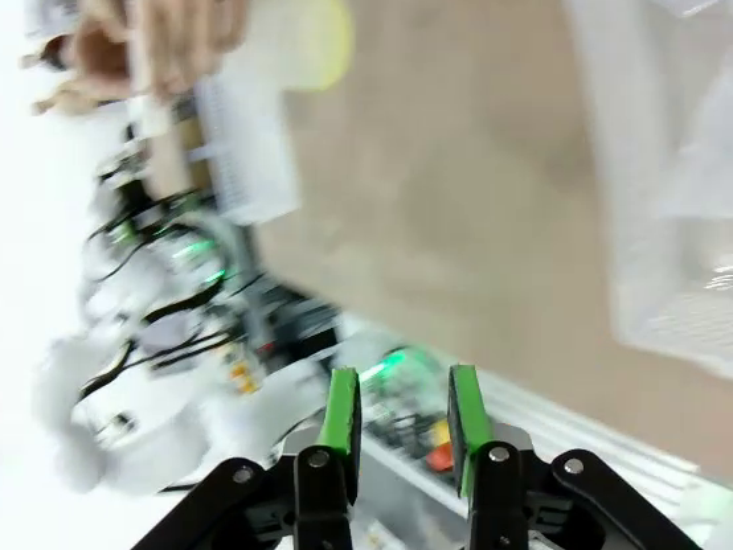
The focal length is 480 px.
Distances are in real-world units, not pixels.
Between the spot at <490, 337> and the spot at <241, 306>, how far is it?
The direct distance between the spot at <241, 306> and the spot at <490, 337> works out to 165cm.

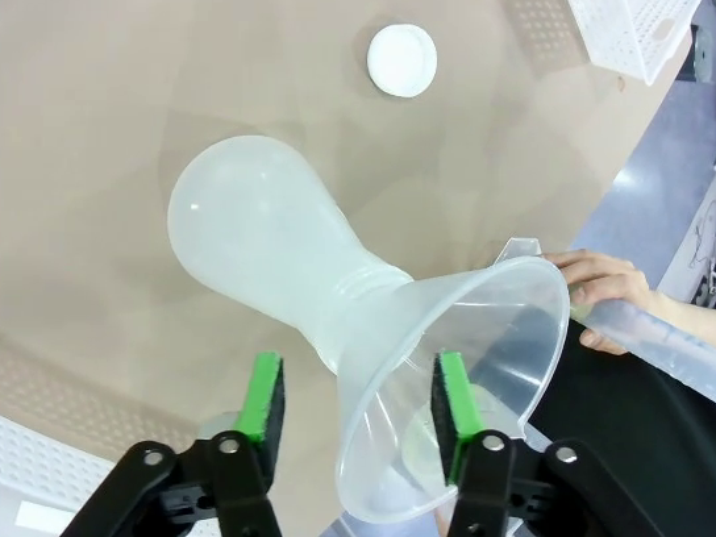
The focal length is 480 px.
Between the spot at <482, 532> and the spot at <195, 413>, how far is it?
The direct distance between the spot at <195, 413> and the spot at <482, 532> works out to 32cm.

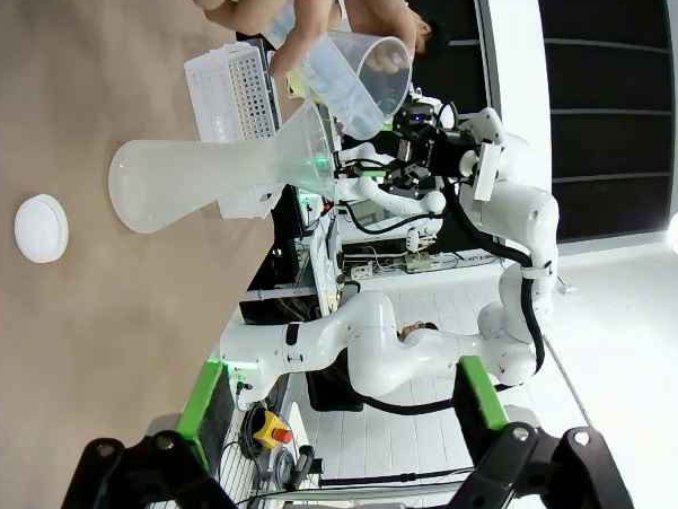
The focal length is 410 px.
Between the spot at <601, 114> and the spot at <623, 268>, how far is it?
The direct distance between the spot at <623, 268> and the spot at <601, 114> works out to 185cm.

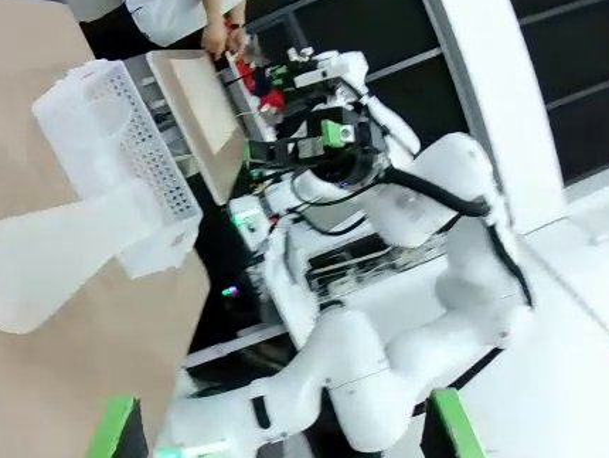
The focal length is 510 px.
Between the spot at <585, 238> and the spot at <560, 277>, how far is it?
The direct distance between the spot at <560, 277> and the spot at <585, 238> works out to 58cm.

